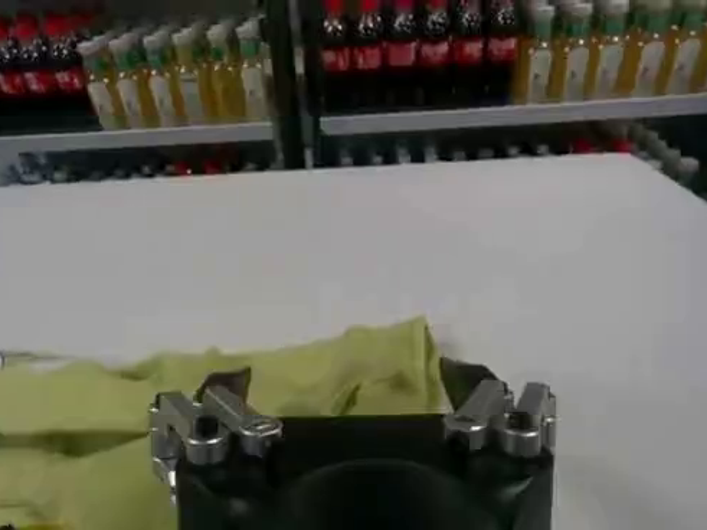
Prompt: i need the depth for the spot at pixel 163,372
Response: 31.9 centimetres.

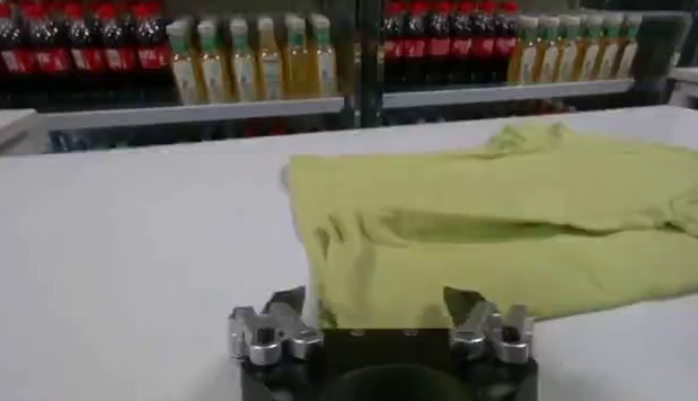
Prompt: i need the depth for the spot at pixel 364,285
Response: 25.8 centimetres.

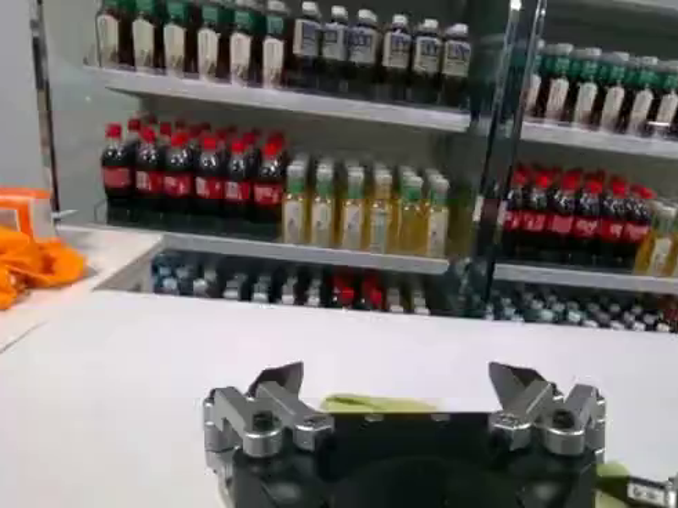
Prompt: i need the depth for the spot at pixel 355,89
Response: 111.1 centimetres.

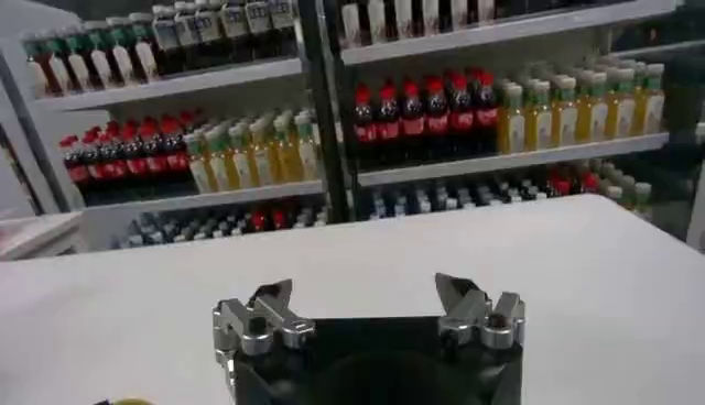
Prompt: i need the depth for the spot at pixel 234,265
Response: 56.5 centimetres.

